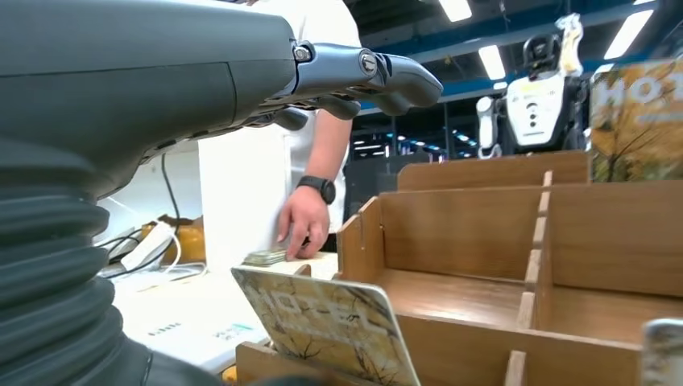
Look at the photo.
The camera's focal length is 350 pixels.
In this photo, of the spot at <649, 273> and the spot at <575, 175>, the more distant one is the spot at <575, 175>.
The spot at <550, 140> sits 1638 mm from the camera.
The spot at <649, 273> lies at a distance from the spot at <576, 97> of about 1796 mm.
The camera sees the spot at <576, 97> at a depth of 1596 mm.
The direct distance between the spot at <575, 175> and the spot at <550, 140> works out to 1709 mm.
